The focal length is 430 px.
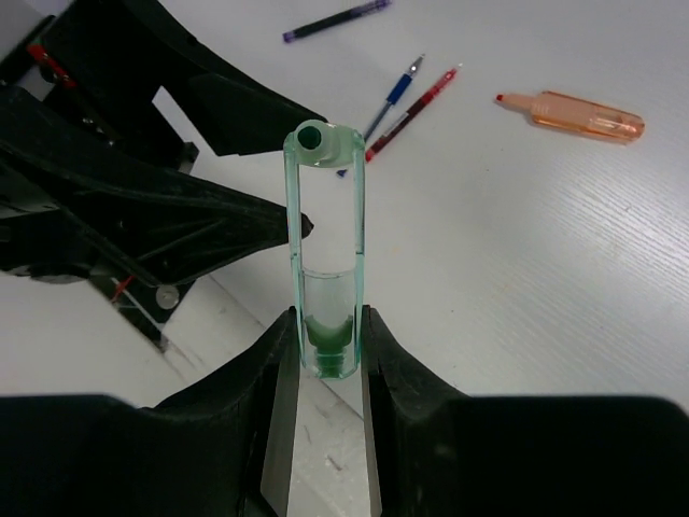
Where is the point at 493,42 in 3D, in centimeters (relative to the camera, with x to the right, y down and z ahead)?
(13.3, -19.9, 38.2)

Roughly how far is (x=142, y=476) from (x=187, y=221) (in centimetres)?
16.3

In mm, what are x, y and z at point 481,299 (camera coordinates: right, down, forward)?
(118, 33, 372)

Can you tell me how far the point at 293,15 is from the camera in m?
0.45

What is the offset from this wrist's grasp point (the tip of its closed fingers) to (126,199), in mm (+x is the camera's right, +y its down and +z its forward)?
(-90, -46, 34)

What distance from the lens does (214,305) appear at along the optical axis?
0.46m

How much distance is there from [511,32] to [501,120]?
8.0 centimetres

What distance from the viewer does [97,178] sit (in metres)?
0.16

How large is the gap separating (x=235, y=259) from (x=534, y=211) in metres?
0.27

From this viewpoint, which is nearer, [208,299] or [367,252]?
[367,252]

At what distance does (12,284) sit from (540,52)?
2.218 ft

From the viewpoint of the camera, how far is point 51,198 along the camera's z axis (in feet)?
0.53

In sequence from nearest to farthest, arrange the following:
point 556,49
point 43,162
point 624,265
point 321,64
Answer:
point 43,162 → point 624,265 → point 556,49 → point 321,64

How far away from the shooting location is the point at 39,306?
54.0 cm

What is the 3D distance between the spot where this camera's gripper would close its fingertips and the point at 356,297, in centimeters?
1.2

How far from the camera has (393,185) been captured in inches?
15.89

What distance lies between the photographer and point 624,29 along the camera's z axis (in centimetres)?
34.9

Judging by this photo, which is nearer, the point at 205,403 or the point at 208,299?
the point at 205,403

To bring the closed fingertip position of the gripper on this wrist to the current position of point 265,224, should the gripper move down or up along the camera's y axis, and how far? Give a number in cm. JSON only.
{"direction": "up", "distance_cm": 3.6}

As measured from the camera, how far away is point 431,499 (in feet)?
0.15

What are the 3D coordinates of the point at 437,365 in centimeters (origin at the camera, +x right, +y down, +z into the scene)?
(8.1, 9.3, 38.1)

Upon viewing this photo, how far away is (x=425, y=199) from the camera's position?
1.289ft

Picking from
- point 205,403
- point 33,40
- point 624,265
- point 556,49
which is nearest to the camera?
point 205,403

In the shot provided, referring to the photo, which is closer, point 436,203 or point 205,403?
point 205,403

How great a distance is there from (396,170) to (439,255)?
9.1cm

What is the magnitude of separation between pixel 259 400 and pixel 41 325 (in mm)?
592

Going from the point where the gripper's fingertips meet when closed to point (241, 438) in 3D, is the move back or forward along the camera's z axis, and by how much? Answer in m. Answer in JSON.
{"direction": "back", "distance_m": 0.084}
